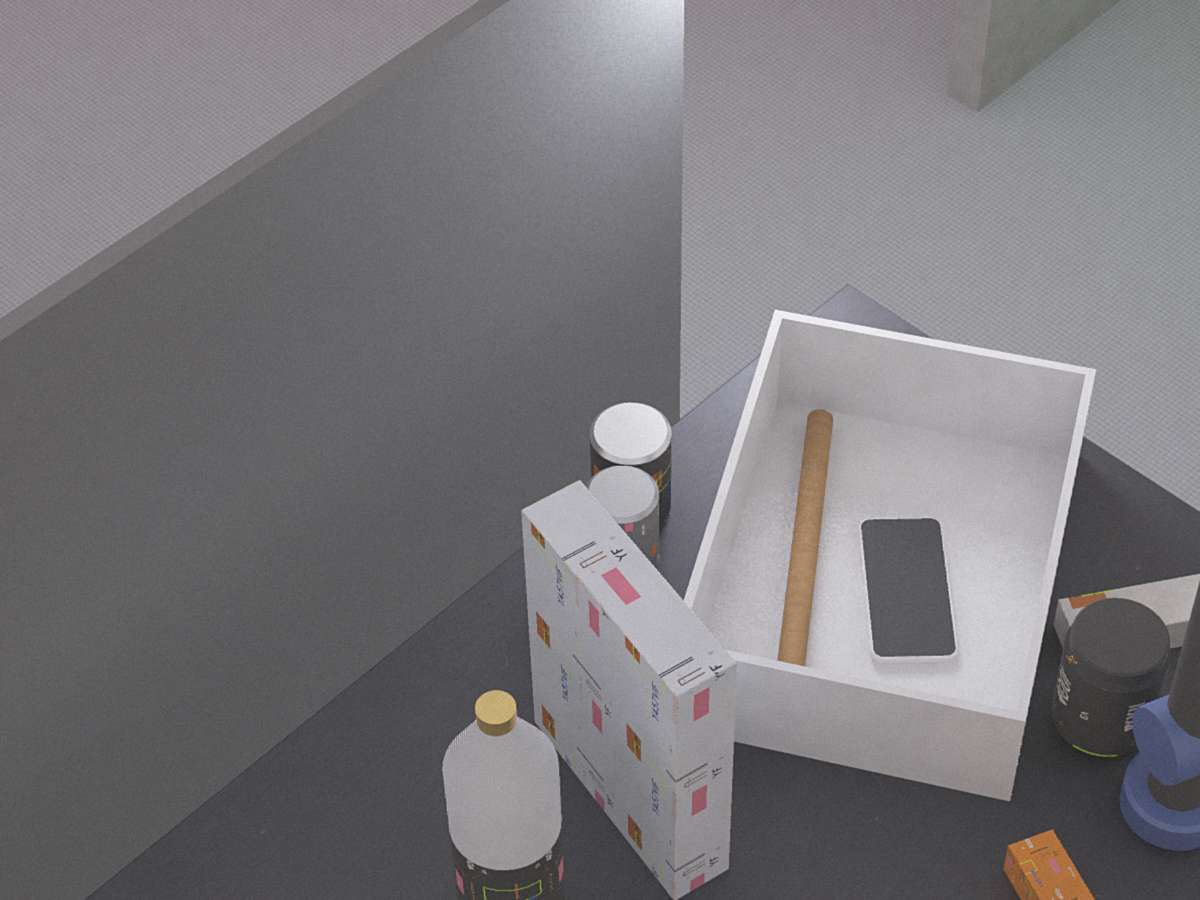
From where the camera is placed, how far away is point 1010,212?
146.47 inches

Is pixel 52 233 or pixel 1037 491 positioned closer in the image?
pixel 1037 491

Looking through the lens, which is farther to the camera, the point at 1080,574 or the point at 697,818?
the point at 1080,574

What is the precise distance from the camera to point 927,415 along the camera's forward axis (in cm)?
245.3

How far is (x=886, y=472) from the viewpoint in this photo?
2.43 metres

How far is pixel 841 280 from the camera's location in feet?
11.94

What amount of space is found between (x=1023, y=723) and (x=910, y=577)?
0.26 metres

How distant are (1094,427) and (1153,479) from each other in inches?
4.44

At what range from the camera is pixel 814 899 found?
2.14m

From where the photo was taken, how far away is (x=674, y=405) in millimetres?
2994

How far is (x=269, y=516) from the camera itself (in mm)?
2492

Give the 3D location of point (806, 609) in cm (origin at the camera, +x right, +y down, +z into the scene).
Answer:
(18.4, 14.2, 230.4)

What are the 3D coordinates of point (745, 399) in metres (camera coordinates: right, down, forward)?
(0.141, -0.049, 2.501)

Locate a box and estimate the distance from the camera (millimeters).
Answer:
(630, 688), 1999 millimeters

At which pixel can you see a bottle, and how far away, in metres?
(504, 807), 1.925 metres

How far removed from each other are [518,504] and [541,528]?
82.5cm

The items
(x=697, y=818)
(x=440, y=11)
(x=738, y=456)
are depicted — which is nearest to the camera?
(x=697, y=818)

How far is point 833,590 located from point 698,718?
16.43 inches

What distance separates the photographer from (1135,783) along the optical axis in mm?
2169
